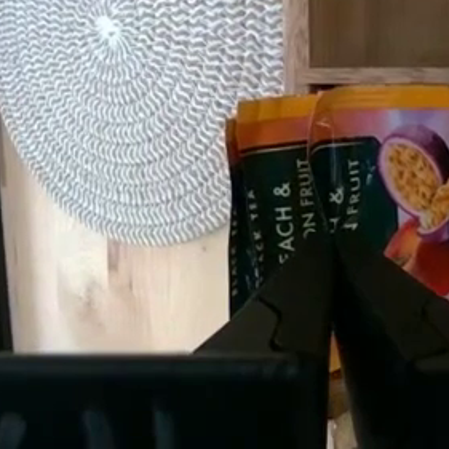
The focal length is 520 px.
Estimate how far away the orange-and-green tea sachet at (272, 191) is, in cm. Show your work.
Physical size ≈ 1.6 cm
Edges: (244, 193), (311, 189)
Size in pixels = √((311 − 244)² + (193 − 189)²) = 67 px
Distance from the camera = focal length × physical size / size in pixels = 520 × 1.6 / 67 = 12.4 cm
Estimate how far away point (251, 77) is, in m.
0.195
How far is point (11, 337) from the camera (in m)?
0.338
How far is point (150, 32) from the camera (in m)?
0.216
